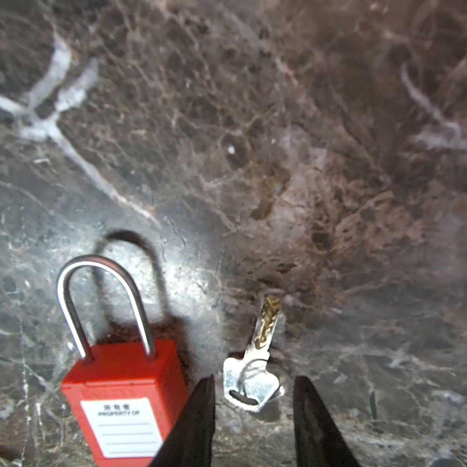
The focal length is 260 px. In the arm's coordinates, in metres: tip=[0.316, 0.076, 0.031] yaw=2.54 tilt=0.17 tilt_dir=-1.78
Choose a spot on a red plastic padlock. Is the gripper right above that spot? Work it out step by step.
Red plastic padlock: at (123, 400)
Where the gripper would land: (251, 353)
Offset right in the image ~ -0.047 m
Offset up in the image ~ -0.006 m
Image right, in the arm's axes = (cos(yaw), sin(yaw)) = (cos(2.54), sin(2.54)) = (-0.824, 0.566)
Image up, in the arm's axes = (-sin(yaw), cos(yaw)) = (-0.566, -0.824)
Move = offset right * image right + offset up * image up = -0.047 * (-0.824, 0.566) + (-0.006) * (-0.566, -0.824) = (0.042, -0.022) m
New position = tip + move = (0.316, 0.076) + (0.042, -0.022) = (0.358, 0.054) m
Distance to move = sqrt(0.042**2 + (-0.022)**2) = 0.047 m
Lined up (within 0.02 m)? 0.047 >= 0.02, so no
